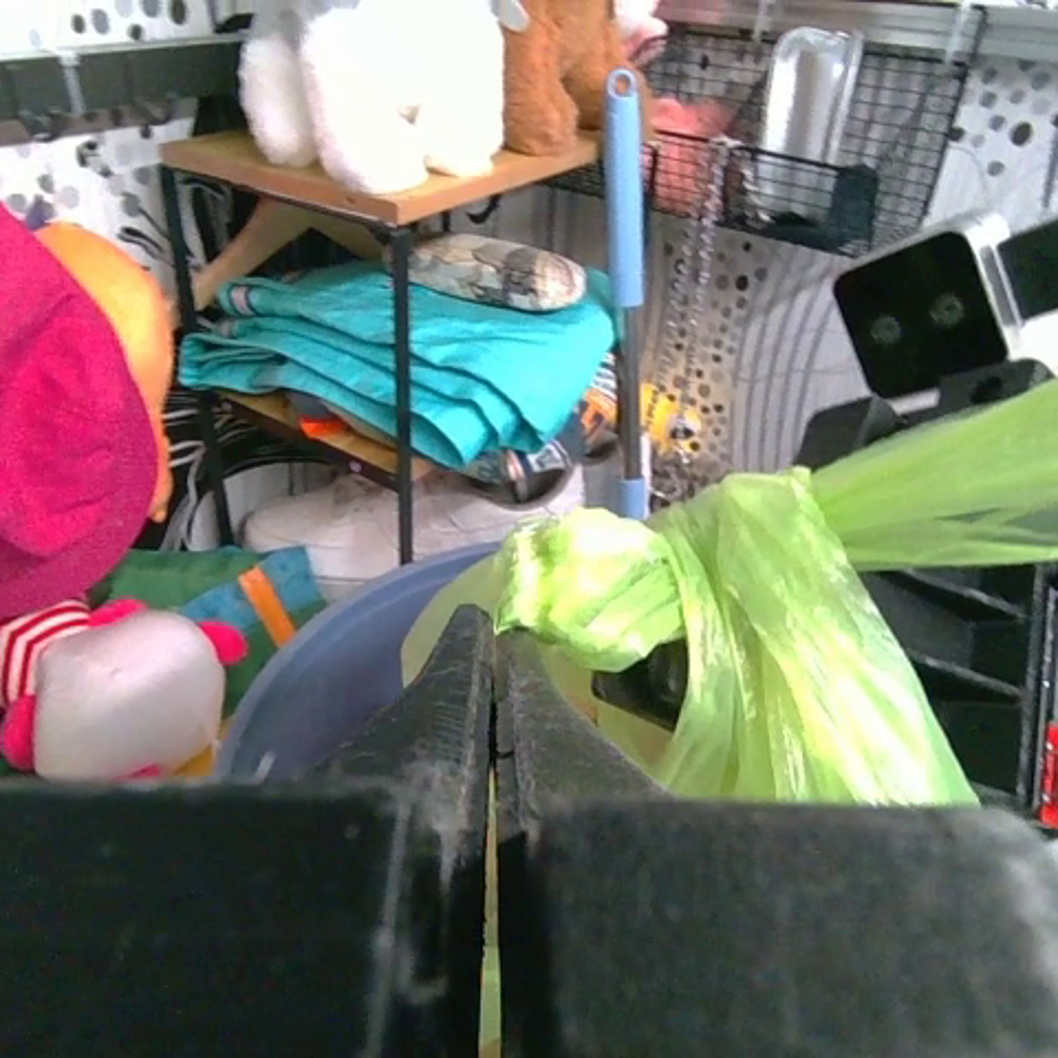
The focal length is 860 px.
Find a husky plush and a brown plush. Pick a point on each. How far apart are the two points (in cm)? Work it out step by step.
Husky plush: at (378, 89), depth ≈ 45.4 cm
Brown plush: at (569, 49), depth ≈ 55.3 cm
Difference across the image ≈ 13.5 cm
Depth difference = 55.3 - 45.4 = 9.9 cm
Straight-line distance = √(difference across the image² + depth difference²) = √(13.5² + 9.9²) = 16.7 cm
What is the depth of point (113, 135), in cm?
55.0
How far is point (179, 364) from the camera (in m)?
0.610
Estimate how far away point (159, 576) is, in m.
0.633
